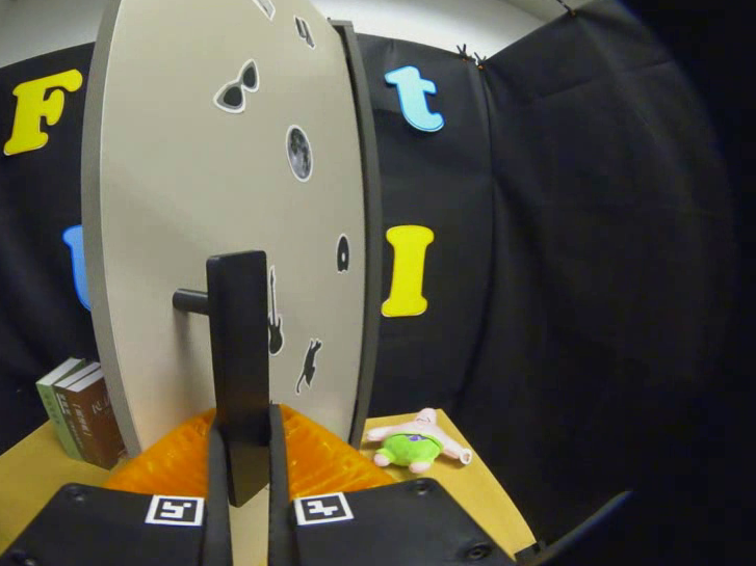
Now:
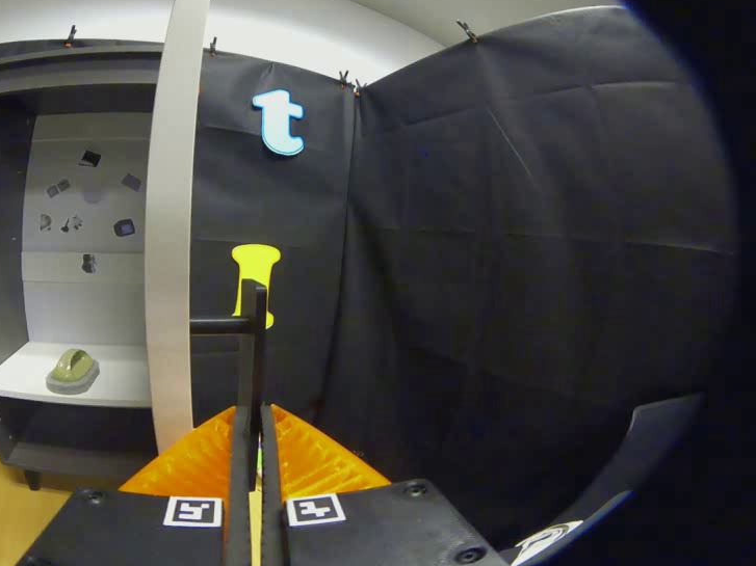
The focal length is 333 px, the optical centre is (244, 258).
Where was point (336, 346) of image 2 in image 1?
[486, 332]
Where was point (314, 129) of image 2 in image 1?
[449, 104]
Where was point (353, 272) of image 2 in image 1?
[504, 253]
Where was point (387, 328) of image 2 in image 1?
[537, 313]
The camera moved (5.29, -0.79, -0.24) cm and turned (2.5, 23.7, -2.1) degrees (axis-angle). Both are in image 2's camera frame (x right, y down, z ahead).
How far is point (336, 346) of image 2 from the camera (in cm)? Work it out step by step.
Same point in image 1: (486, 332)
Lens distortion: too large to triangulate
Depth by eye ≈ 115.8 cm
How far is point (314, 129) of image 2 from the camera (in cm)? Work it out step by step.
Same point in image 1: (449, 104)
Lens distortion: too large to triangulate
Depth by eye ≈ 110.0 cm
